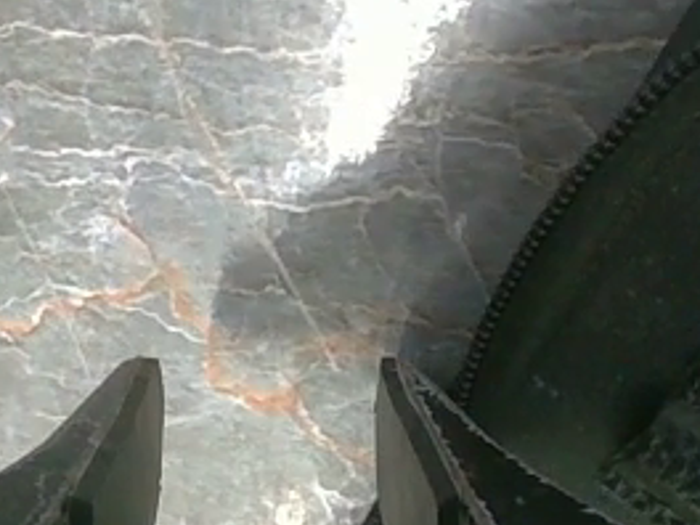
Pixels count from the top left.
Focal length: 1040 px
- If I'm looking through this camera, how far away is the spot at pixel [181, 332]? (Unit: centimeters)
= 16.4
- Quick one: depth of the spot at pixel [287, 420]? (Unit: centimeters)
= 16.4
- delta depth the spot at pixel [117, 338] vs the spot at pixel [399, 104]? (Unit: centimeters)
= 3.3
